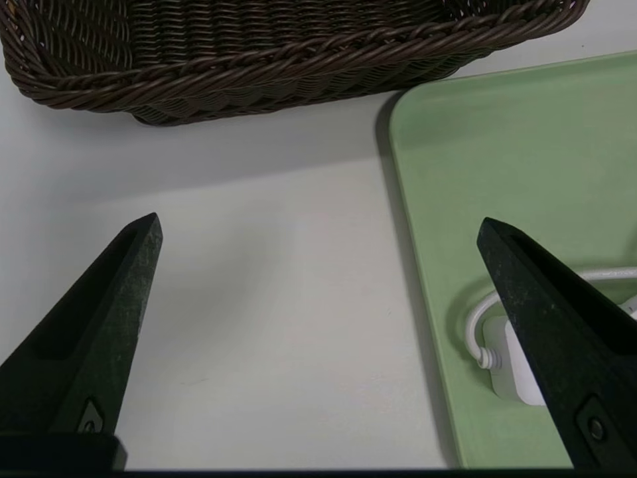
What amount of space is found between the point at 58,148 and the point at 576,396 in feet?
1.10

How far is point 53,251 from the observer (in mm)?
279

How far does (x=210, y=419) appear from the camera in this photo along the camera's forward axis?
0.26m

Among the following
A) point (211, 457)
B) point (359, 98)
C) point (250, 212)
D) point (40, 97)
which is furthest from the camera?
point (359, 98)

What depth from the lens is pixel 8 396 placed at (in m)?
0.06

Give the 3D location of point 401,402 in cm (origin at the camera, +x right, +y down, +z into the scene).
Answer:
(4.9, 9.9, 26.1)

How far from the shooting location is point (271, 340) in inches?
10.57

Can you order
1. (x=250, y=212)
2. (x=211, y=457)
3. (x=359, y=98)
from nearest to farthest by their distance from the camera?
1. (x=211, y=457)
2. (x=250, y=212)
3. (x=359, y=98)

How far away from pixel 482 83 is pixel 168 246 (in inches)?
9.60

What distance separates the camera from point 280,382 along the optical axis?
0.861ft

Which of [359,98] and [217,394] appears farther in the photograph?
[359,98]

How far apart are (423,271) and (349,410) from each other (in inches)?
3.78

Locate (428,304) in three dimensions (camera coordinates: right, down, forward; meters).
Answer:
(0.067, 0.040, 0.266)

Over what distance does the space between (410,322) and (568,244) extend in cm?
11.4

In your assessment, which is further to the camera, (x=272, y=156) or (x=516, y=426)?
(x=272, y=156)

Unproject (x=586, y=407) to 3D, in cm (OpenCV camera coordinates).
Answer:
(5.0, 3.1, 8.2)

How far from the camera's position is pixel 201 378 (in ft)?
0.86

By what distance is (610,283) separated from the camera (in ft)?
0.91

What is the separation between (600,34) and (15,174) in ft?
1.44

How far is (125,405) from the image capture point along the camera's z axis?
257mm

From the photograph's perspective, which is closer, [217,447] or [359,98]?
[217,447]

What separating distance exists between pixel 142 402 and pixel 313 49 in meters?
0.23

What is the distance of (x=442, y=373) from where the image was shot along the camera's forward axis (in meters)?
0.26
